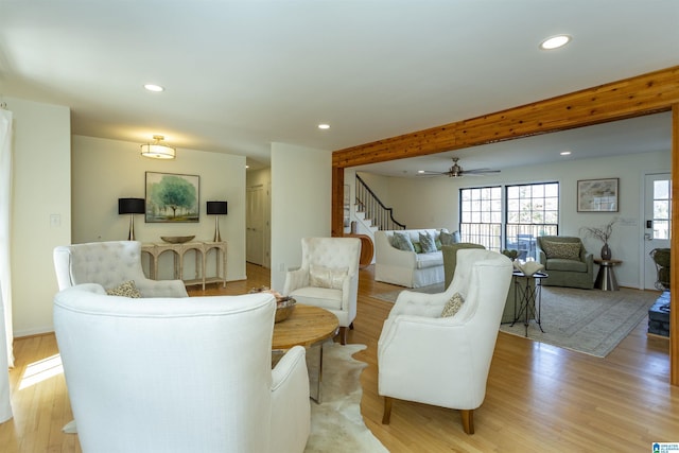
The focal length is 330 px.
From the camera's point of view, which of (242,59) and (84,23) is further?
(242,59)

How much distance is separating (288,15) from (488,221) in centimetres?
750

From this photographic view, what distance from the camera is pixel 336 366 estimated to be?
2725 millimetres

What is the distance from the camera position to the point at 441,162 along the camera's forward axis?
6.89 meters

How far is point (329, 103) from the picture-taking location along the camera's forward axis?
323cm

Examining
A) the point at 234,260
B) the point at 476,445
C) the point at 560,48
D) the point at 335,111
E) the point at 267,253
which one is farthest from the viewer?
the point at 267,253

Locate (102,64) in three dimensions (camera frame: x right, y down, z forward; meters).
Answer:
(-1.76, -1.20, 2.42)

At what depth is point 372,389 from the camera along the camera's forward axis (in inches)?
93.8

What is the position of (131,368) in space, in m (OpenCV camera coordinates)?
(-0.58, 0.39, 0.90)

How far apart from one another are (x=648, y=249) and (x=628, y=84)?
4.59m

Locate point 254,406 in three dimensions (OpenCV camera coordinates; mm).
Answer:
(-258, 545, 986)

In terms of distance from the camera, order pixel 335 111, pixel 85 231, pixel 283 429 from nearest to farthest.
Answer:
1. pixel 283 429
2. pixel 335 111
3. pixel 85 231

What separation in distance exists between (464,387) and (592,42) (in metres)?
2.29

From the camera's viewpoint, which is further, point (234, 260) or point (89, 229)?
point (234, 260)

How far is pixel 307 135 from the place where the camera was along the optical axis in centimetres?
455

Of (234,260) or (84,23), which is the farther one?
(234,260)

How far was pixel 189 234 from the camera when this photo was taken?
5727 millimetres

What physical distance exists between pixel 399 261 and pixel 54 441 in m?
4.89

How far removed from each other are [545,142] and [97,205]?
6818mm

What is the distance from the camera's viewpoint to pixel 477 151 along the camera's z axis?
564cm

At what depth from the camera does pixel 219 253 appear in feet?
19.6

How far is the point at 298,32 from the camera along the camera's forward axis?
6.46 ft

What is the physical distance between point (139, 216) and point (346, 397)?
465 cm
